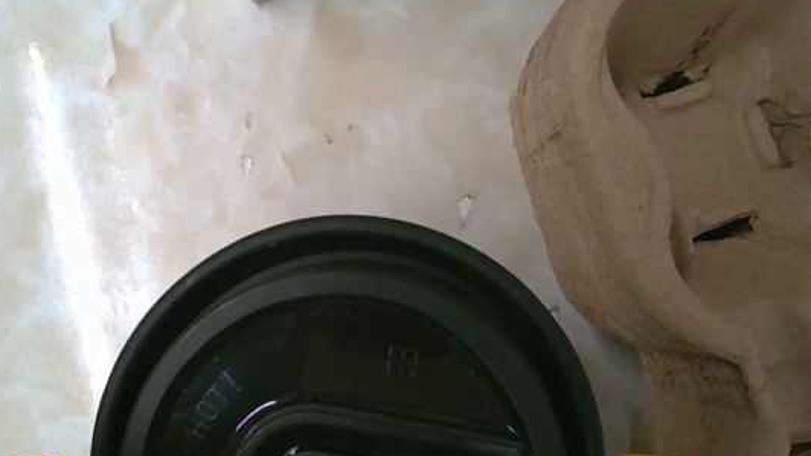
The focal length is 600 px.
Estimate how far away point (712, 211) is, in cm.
17.0
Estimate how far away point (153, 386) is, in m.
0.094
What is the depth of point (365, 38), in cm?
22.0
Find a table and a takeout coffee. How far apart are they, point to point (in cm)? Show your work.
Table: pixel (75, 118), depth ≈ 21.5 cm
Takeout coffee: pixel (197, 394), depth ≈ 9.5 cm
Offset across the image ≈ 10.2 cm
Depth offset = 21.5 - 9.5 = 12.0 cm
Distance = √(offset across the image² + depth offset²) = √(10.2² + 12.0²) = 15.7 cm
